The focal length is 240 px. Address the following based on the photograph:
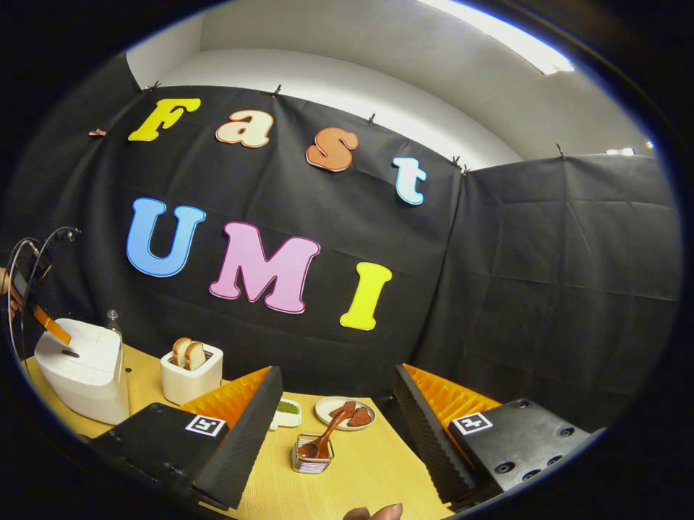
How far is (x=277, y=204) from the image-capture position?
826 millimetres

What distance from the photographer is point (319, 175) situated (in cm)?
89.4

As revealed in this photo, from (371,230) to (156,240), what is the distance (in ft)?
2.862

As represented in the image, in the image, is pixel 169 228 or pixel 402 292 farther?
pixel 402 292

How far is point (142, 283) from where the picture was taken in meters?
0.624

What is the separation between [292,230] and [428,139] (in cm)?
108.4

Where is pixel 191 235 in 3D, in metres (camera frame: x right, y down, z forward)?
(-0.571, -0.105, 0.709)

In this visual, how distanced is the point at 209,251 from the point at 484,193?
1322 mm

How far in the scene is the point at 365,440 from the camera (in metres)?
0.459

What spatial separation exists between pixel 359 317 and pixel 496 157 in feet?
5.996

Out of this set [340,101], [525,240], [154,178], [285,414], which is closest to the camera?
[285,414]

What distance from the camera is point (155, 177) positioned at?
59.9 cm

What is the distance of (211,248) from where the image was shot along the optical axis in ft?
2.429

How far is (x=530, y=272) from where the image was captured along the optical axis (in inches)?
27.47

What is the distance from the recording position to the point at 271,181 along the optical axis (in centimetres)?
81.6

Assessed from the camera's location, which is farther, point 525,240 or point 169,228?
point 525,240

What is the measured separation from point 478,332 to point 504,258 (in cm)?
37.0

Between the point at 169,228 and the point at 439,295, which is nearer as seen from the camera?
the point at 169,228

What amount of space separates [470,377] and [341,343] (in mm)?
567

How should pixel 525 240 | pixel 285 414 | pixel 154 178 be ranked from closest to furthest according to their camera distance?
pixel 285 414
pixel 154 178
pixel 525 240

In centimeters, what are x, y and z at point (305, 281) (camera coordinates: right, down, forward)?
(-15.5, 9.1, 85.5)

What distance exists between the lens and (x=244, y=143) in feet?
2.511

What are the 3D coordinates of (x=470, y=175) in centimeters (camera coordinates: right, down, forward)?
(74.1, -57.4, 116.2)
